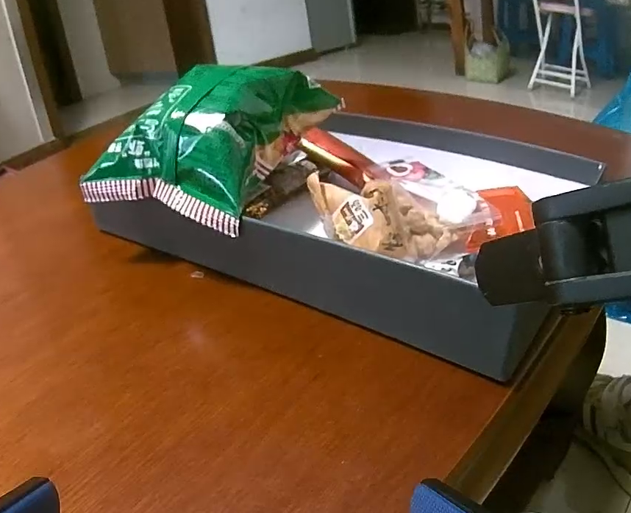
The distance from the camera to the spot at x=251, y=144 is 31.5cm.
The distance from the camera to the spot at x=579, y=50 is 253.5cm.
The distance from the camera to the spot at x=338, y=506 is 18.5cm.
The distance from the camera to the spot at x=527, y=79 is 282.6cm.
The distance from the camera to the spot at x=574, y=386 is 67.4cm.
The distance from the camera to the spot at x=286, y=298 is 30.3cm.
